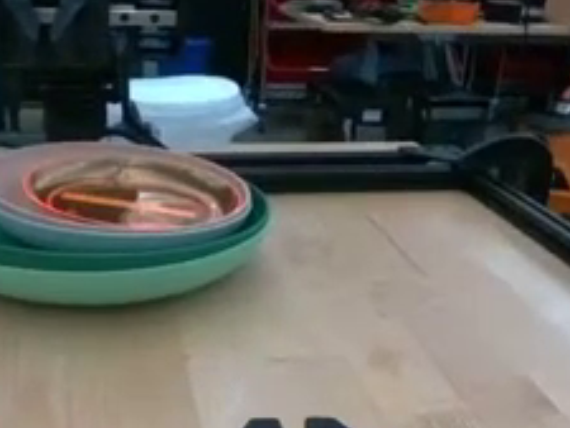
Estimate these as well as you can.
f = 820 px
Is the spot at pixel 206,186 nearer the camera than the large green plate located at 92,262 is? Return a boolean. False
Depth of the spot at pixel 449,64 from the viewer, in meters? 3.609 meters.
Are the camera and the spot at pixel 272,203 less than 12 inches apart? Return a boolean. False
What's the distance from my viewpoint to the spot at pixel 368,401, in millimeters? 428 millimeters.
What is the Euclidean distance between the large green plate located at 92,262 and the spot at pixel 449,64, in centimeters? 330.5 centimeters.
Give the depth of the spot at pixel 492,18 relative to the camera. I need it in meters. 3.486 meters.
